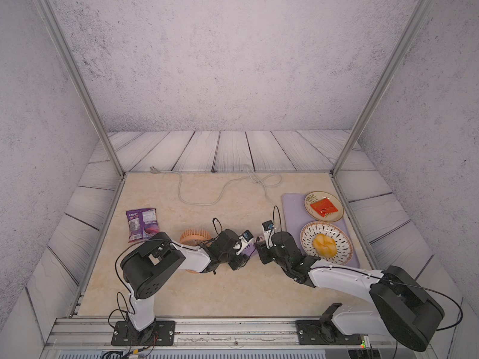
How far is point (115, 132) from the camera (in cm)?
108.0
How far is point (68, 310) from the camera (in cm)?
84.0
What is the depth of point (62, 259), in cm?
80.0
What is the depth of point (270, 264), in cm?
90.3
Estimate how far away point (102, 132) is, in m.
1.048
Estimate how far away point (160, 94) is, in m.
0.943
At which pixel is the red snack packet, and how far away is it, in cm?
(324, 206), 105.2 cm
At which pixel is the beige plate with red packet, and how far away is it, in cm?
(323, 205), 106.4 cm
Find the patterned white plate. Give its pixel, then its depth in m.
(313, 229), 0.983 m
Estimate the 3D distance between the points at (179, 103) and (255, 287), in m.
0.808
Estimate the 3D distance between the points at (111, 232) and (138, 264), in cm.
58.1
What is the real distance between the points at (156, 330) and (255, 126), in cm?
90.7
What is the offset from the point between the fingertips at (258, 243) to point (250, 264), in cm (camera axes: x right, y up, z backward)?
-3.0, -9.0, -1.4
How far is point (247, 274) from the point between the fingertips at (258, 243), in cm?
12.8
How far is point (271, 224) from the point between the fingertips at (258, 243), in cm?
15.2
